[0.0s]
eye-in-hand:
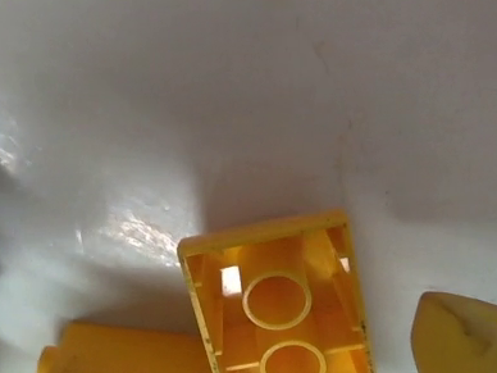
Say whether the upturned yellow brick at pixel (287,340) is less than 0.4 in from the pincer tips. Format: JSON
{"result": false}

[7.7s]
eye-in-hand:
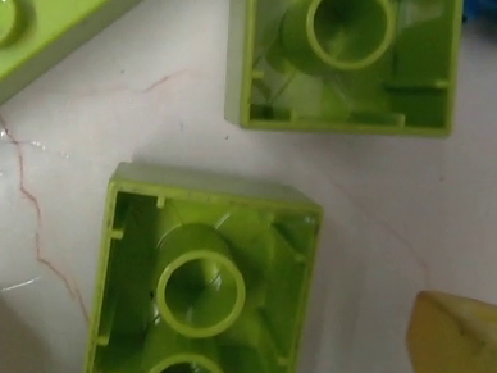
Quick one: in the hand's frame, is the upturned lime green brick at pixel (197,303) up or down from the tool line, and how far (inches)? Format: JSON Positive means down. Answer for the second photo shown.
{"down_in": -0.4}

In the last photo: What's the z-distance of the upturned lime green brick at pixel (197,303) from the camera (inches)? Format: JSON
{"result_in": 3.3}

